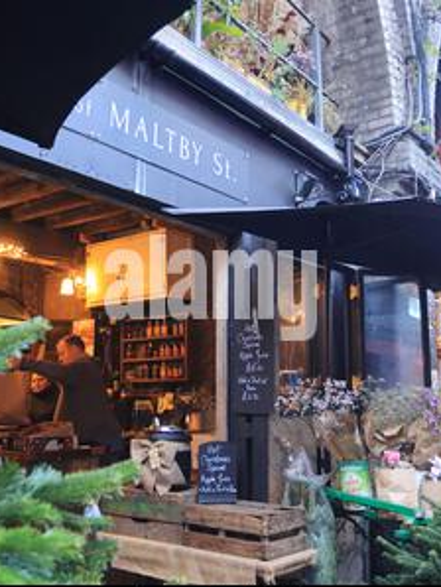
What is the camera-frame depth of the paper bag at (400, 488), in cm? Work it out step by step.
Edge pixels: (374, 482), (421, 482)
Physical span across the line of sight ≈ 26.1 cm
Apparent span = 421 − 374 = 47 px
Focal length ≈ 650 px
Distance = focal length × physical span / apparent span = 650 × 26.1 / 47 = 361.0 cm
